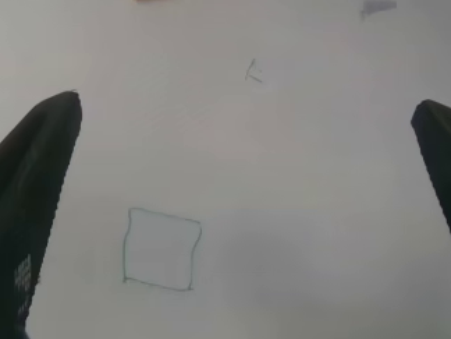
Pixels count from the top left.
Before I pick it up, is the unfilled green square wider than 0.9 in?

Yes.

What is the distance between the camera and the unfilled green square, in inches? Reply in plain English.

From the viewpoint of this photo, the unfilled green square is 12.0 in away.

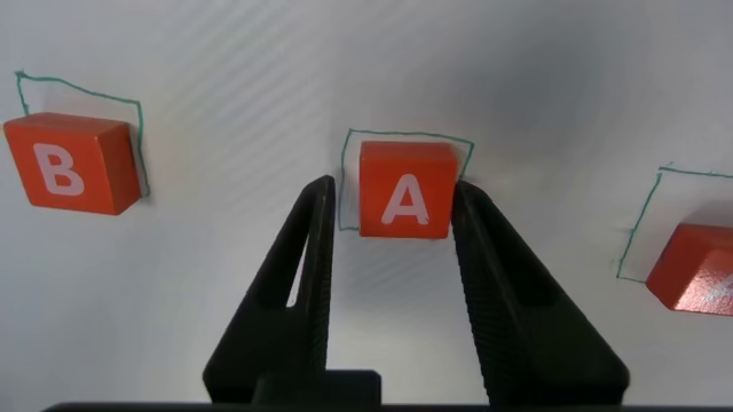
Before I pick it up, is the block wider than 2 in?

No.

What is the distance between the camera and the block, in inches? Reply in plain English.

From the viewpoint of this photo, the block is 4.4 in away.

